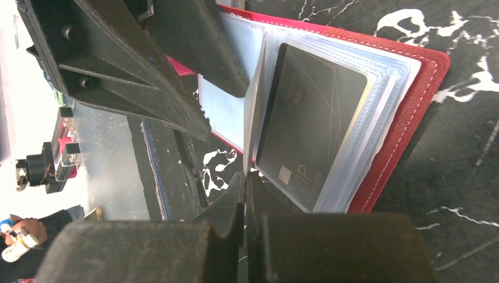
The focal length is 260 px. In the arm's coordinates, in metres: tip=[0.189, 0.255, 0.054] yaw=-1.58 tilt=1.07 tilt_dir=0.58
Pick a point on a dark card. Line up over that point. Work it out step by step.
Dark card: at (319, 88)
Where the gripper would land: (274, 171)
Gap right in the image: about 0.039 m
Gap up in the image: about 0.047 m
Image right, in the arm's axes = (cos(yaw), sin(yaw)) = (cos(-1.58), sin(-1.58)) = (-0.009, -1.000)
Image up, in the arm's axes = (-sin(yaw), cos(yaw)) = (1.000, -0.009)
Move = gap right * image right + gap up * image up = 0.039 * (-0.009, -1.000) + 0.047 * (1.000, -0.009) = (0.047, -0.039) m
New position = tip + move = (0.189, 0.255) + (0.047, -0.039) = (0.236, 0.216) m
Distance to move = sqrt(0.047^2 + (-0.039)^2) = 0.061 m
Already lined up (within 0.02 m)? 0.061 >= 0.02, so no
